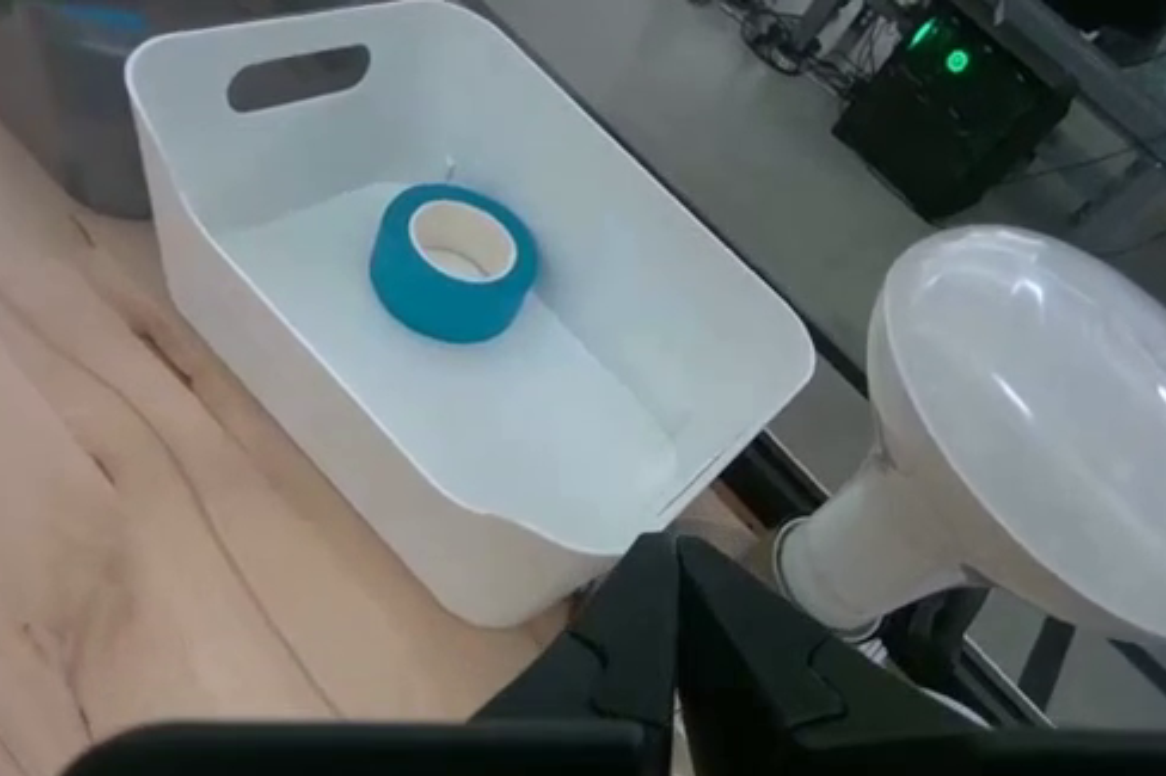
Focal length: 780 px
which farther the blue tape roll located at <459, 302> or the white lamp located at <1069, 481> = blue tape roll
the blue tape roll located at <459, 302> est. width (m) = 0.060
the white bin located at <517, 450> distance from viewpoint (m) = 0.292
